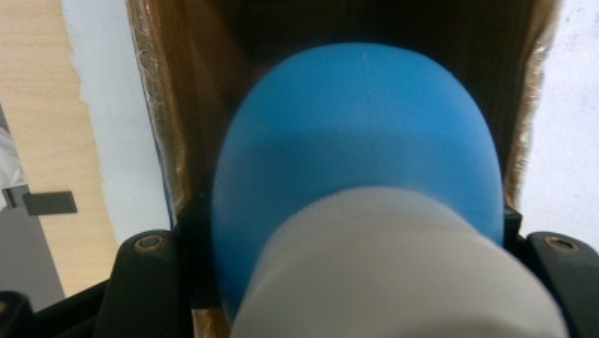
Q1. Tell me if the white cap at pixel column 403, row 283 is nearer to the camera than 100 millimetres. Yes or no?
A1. yes

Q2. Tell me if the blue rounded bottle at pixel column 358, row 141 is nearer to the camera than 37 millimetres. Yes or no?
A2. no

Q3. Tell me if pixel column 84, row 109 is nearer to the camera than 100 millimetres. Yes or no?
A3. no

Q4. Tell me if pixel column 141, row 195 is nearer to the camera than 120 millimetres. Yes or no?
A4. no

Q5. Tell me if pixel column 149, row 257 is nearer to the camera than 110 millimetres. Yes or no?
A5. yes

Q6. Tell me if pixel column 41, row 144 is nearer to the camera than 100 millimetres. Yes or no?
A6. no

